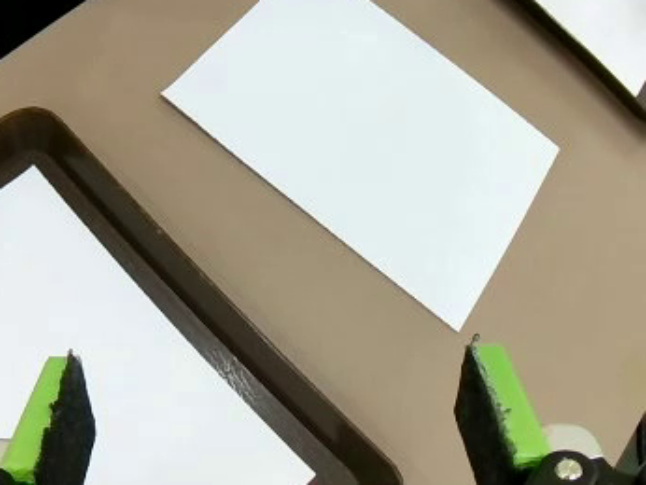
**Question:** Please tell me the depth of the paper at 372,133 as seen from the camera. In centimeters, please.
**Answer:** 55.3 centimeters or so.

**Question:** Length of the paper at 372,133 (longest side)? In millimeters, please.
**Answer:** Roughly 295 millimeters at its longest.

